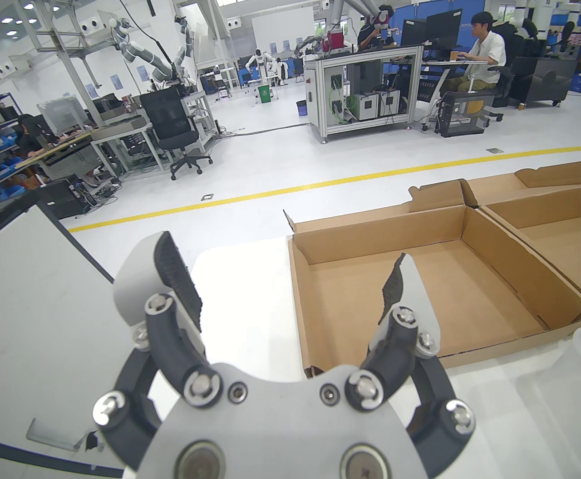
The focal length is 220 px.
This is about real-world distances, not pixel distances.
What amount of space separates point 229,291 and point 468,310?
374 millimetres

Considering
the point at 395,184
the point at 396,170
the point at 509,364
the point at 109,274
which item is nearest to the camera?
the point at 509,364

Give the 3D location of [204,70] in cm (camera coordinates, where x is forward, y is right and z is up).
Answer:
(545.3, -206.4, 451.7)

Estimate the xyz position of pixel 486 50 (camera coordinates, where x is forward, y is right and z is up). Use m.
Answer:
(2.169, 2.343, 2.216)

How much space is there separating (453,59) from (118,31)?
13.266ft

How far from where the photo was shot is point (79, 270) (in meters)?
0.452

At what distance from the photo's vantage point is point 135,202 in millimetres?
2565

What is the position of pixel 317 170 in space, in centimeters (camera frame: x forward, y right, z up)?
(235.8, 37.4, 78.7)

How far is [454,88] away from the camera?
2457mm

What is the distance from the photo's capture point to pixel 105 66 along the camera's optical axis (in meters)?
3.499

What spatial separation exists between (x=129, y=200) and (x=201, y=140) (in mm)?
1448

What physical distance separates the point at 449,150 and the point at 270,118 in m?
3.275

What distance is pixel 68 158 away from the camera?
2.857m

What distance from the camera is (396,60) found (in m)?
2.649

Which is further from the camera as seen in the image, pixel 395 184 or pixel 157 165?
pixel 157 165

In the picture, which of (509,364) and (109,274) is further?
(109,274)

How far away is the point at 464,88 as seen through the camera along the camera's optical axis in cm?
237.0

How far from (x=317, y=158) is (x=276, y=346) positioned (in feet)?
8.477

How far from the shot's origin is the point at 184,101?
2908mm

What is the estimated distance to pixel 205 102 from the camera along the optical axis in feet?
12.775

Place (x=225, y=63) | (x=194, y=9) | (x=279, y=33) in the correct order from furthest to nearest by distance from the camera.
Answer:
(x=225, y=63) → (x=279, y=33) → (x=194, y=9)

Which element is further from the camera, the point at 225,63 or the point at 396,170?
the point at 225,63

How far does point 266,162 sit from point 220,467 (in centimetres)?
292.0
